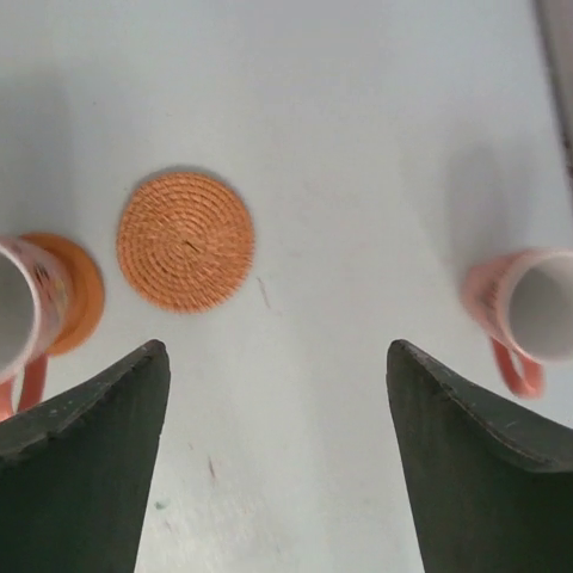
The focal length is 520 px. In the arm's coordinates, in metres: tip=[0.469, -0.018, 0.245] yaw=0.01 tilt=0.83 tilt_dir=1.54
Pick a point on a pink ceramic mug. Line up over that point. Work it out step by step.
Pink ceramic mug: at (538, 289)
Spot straight below the gripper: (265, 295)
Error right in the picture ≈ 0.182 m
Error up in the picture ≈ 0.005 m
Picture right, in the arm's axes = (cos(yaw), sin(yaw)) = (cos(0.01), sin(0.01)) = (1.000, 0.010)
Picture up, in the arm's axes = (-sin(yaw), cos(yaw)) = (-0.010, 1.000)
Move = error right × picture right + error up × picture up = 0.182 × (1.000, 0.010) + 0.005 × (-0.010, 1.000) = (0.182, 0.007) m
New position = tip + move = (0.469, -0.018) + (0.182, 0.007) = (0.651, -0.011) m
Distance to move = √(0.182² + 0.007²) = 0.182 m
Lined up to begin with (within 0.02 m)? 0.182 ≥ 0.02, so no
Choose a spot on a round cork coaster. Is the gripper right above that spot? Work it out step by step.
Round cork coaster: at (186, 238)
Spot straight below the gripper: (265, 295)
Error right in the picture ≈ -0.057 m
Error up in the picture ≈ 0.043 m
Picture right, in the arm's axes = (cos(yaw), sin(yaw)) = (cos(0.01), sin(0.01)) = (1.000, 0.010)
Picture up, in the arm's axes = (-sin(yaw), cos(yaw)) = (-0.010, 1.000)
Move = error right × picture right + error up × picture up = -0.057 × (1.000, 0.010) + 0.043 × (-0.010, 1.000) = (-0.057, 0.042) m
New position = tip + move = (0.469, -0.018) + (-0.057, 0.042) = (0.412, 0.024) m
Distance to move = √((-0.057)² + 0.042²) = 0.071 m
Lined up (within 0.02 m)? 0.071 ≥ 0.02, so no
